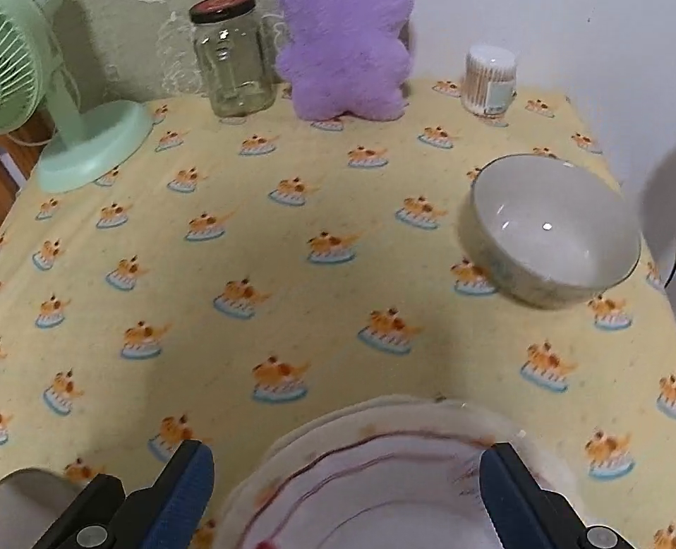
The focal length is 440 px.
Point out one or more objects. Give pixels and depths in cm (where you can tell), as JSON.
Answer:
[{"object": "yellow tablecloth", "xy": [221, 247], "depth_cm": 35.9}, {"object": "purple plush toy", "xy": [345, 28], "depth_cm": 38.1}, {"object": "patterned bowl", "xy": [553, 226], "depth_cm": 31.1}, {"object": "glass jar", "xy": [232, 56]}, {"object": "cotton-swab tub", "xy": [490, 77], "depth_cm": 41.8}]

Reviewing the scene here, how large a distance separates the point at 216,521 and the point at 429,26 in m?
0.548

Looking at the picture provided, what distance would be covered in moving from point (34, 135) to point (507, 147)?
2.187 feet

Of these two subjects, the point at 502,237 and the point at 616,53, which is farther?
the point at 616,53

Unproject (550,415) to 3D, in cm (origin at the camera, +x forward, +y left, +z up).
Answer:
(25.3, -14.1, -9.0)

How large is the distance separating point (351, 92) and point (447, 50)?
17.1cm

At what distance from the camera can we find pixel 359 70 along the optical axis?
1.319 ft

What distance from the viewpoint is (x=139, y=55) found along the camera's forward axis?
49.4 cm

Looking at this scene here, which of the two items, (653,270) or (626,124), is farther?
(626,124)

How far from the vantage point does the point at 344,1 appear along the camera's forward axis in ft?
1.209

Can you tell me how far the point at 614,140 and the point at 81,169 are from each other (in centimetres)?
73.3

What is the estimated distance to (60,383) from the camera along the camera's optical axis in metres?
0.292

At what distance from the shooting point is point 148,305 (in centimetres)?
32.9

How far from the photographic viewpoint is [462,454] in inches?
7.83

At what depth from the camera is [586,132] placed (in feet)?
1.451

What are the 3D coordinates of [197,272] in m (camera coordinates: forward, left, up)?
(0.345, 0.115, 0.003)

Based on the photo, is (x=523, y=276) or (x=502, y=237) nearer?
(x=523, y=276)

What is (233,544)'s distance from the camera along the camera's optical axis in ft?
0.599
